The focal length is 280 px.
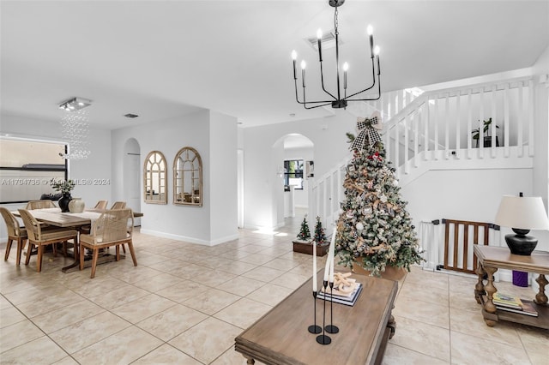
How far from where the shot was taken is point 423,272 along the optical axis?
3.84 meters

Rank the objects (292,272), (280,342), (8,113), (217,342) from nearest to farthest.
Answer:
(280,342) < (217,342) < (292,272) < (8,113)

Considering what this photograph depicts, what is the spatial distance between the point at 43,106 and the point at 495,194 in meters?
7.41

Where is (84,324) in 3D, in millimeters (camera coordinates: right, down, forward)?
(-1750, 1307, 2539)

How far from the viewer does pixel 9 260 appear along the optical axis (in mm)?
4457

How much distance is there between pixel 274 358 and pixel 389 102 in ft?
17.4

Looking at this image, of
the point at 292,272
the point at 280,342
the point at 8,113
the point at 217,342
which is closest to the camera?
the point at 280,342

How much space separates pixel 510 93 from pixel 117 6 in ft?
18.9

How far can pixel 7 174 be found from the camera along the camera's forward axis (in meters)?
5.81

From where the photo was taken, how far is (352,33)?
2.58 m

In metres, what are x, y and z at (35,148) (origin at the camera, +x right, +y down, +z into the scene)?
(-5.40, -0.77, 6.23)

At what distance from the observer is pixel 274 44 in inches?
108

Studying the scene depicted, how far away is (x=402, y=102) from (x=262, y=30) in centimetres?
397

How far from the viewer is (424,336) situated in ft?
7.69

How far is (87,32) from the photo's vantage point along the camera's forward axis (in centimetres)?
252

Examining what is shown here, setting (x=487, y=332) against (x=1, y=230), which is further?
(x=1, y=230)

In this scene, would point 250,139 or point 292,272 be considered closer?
point 292,272

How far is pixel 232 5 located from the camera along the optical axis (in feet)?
7.06

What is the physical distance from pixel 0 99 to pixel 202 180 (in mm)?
3492

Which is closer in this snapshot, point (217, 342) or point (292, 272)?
point (217, 342)

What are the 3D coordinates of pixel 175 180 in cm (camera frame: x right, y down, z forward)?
(-212, -5, 589)

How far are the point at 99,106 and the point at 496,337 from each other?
6.36 meters

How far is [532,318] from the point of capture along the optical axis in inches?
94.1
